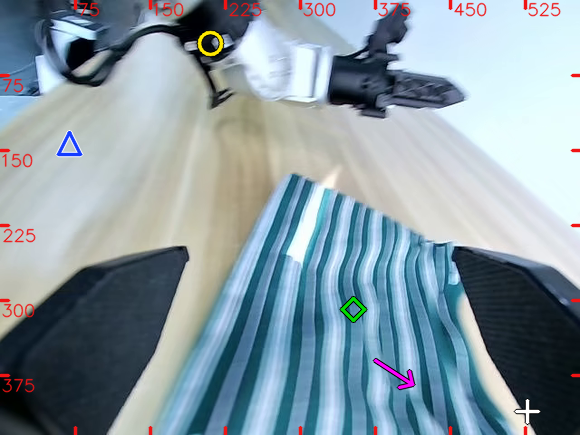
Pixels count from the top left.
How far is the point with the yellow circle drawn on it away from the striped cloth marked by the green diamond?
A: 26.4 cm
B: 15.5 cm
A

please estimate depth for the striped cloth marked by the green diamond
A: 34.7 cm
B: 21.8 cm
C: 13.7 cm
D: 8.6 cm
B

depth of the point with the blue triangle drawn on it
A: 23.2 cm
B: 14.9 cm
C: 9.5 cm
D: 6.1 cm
A

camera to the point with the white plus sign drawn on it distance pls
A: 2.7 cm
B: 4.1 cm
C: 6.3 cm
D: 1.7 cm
C

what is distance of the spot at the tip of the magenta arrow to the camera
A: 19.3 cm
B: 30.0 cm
A

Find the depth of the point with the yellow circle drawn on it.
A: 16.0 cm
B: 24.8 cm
B

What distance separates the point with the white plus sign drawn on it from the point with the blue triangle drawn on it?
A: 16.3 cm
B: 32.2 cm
B

